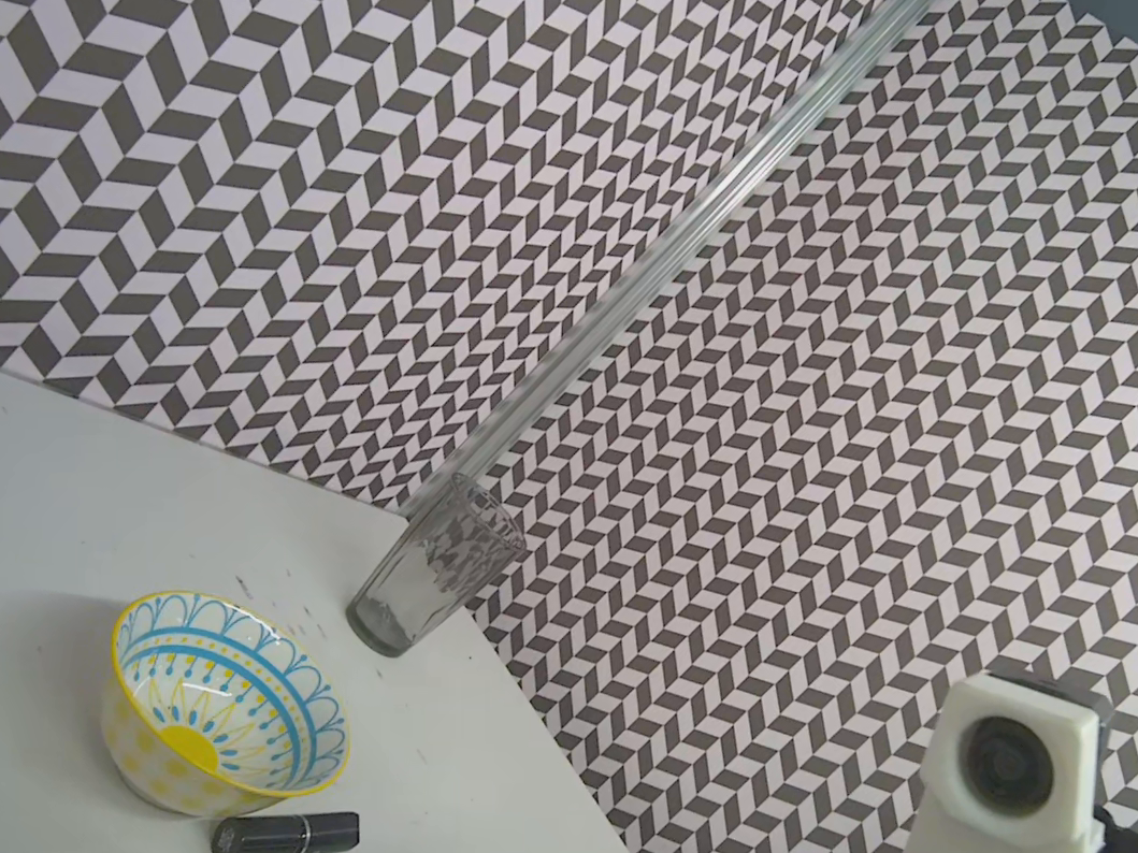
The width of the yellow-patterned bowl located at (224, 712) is 12.2 cm.
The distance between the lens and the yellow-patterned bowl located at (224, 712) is 39.3 cm.
